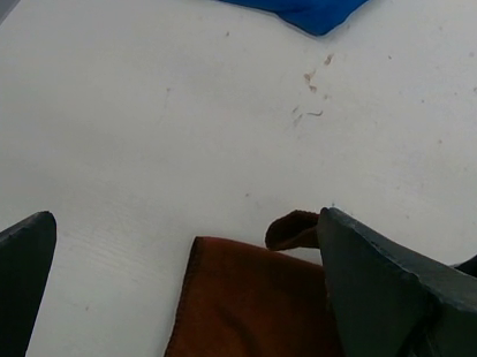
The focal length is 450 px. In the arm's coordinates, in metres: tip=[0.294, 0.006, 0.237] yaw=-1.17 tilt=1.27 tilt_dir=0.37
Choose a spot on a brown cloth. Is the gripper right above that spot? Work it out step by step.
Brown cloth: at (255, 347)
Where the gripper would land: (168, 292)
Error right in the image ≈ 0.067 m
Error up in the image ≈ -0.040 m
Image right, in the arm's axes = (cos(yaw), sin(yaw)) = (cos(-1.17), sin(-1.17)) = (0.390, -0.921)
Image up, in the arm's axes = (-sin(yaw), cos(yaw)) = (0.921, 0.390)
Move = error right × image right + error up × image up = 0.067 × (0.390, -0.921) + (-0.040) × (0.921, 0.390) = (-0.011, -0.077) m
Target = tip + move = (0.294, 0.006) + (-0.011, -0.077) = (0.283, -0.071) m
Distance to move = √((-0.011)² + (-0.077)²) = 0.078 m
Lined up (within 0.02 m)? 0.078 ≥ 0.02, so no
